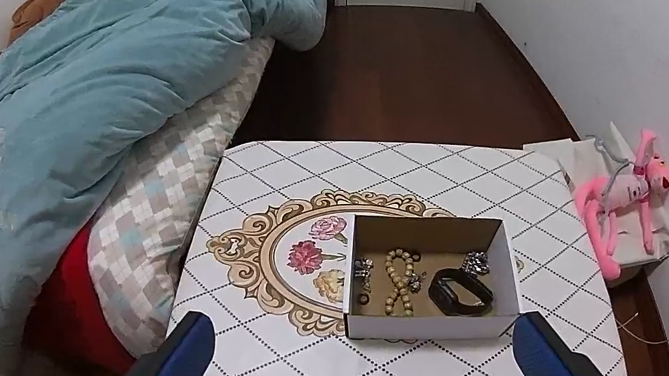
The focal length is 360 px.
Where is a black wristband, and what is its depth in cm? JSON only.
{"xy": [441, 292], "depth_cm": 38.8}
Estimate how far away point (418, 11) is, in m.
2.09
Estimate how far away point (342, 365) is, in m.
0.36
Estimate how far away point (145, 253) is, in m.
0.42
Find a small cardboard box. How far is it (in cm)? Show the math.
Position in the image: (441, 239)
Opposite edges: (432, 339), (433, 218)
Apparent span = sqrt((433 - 432)^2 + (339 - 218)^2) = 121 px
Physical span: about 13.6 cm
Depth = focal length * physical span / apparent span = 360 * 13.6 / 121 = 40.5 cm
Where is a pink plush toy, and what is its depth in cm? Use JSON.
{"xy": [599, 197], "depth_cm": 80.4}
